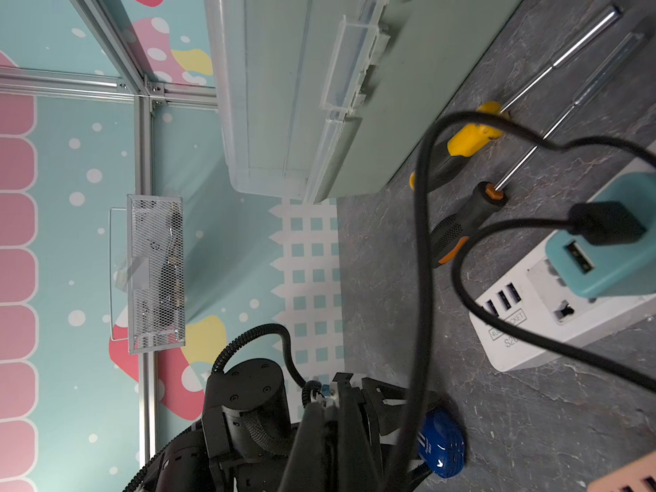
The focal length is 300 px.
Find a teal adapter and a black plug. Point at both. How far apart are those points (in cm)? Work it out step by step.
Teal adapter: at (580, 259), depth ≈ 11.4 cm
Black plug: at (604, 222), depth ≈ 9.1 cm
Gap across the image ≈ 1.6 cm
Depth gap = 11.4 - 9.1 = 2.3 cm
Straight-line distance = √(gap across the image² + depth gap²) = √(1.6² + 2.3²) = 2.8 cm
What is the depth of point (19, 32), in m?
0.512
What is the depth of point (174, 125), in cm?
68.2
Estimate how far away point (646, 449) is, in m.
0.153
